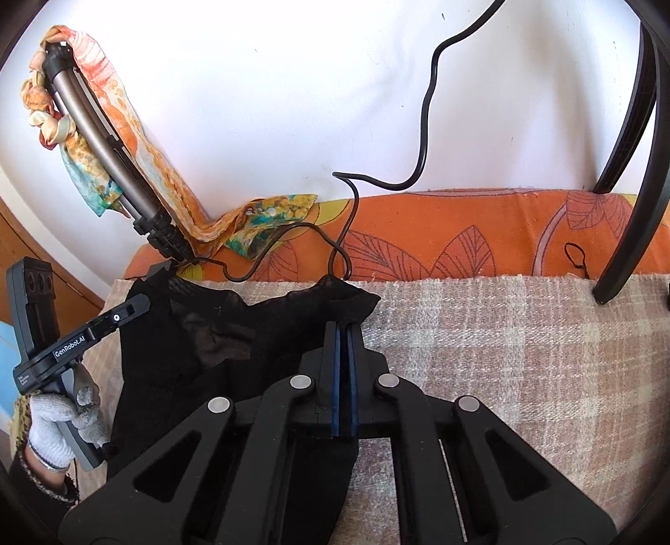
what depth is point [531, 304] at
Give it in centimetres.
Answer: Roughly 10.4 cm from the viewpoint.
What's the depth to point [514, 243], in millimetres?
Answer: It's about 131 mm away.
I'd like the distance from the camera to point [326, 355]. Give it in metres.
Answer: It's 0.095 m away.
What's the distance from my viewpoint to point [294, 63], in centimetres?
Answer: Maybe 11.8 cm.
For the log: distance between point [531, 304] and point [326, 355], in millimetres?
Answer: I'd say 104 mm.
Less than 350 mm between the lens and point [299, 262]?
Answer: yes
